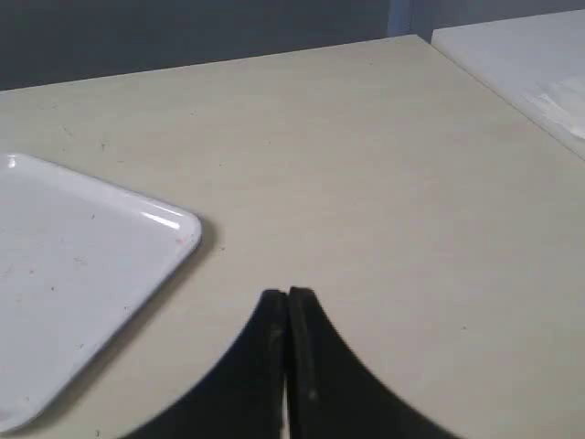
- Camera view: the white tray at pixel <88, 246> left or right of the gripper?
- Left, judging by the image.
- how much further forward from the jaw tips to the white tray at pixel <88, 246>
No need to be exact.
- 9 inches along the approach axis.
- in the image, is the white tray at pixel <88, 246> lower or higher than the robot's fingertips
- In the image, the white tray at pixel <88, 246> appears higher than the robot's fingertips.
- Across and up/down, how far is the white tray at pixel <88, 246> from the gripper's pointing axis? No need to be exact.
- It's 6 inches to the left and 4 inches down.
